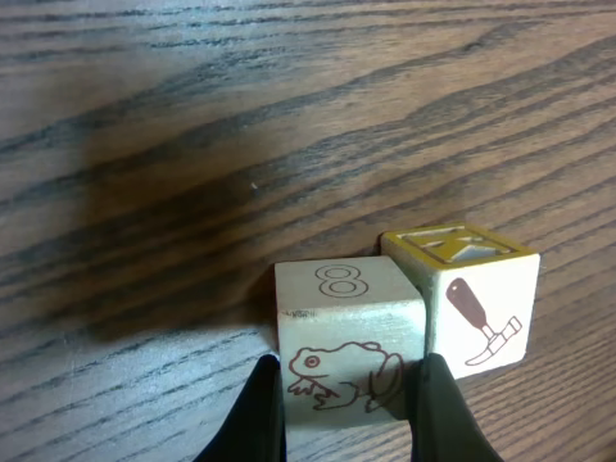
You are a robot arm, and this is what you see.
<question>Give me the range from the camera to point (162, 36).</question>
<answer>8.8cm</answer>
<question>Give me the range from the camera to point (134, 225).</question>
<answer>9.7cm</answer>
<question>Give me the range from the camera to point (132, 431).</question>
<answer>11.2cm</answer>
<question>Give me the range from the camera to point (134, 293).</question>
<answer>10.2cm</answer>
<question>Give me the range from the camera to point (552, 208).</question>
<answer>13.3cm</answer>
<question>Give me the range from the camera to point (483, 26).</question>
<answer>10.8cm</answer>
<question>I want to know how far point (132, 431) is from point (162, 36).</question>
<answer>9.7cm</answer>
